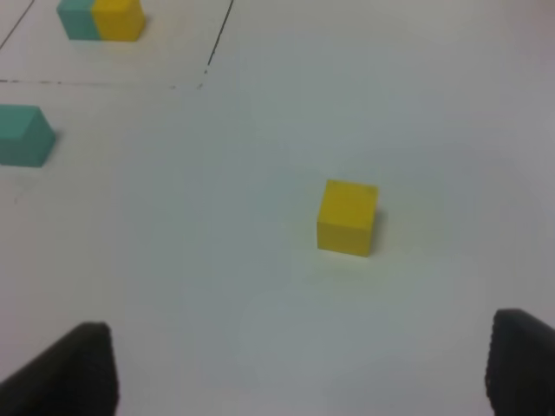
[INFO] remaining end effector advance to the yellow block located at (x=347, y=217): 10.0 in
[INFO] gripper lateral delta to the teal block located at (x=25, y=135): left: 8.3 in
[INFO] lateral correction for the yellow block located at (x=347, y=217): right: 2.2 in
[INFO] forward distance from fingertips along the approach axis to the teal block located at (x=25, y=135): 14.1 in
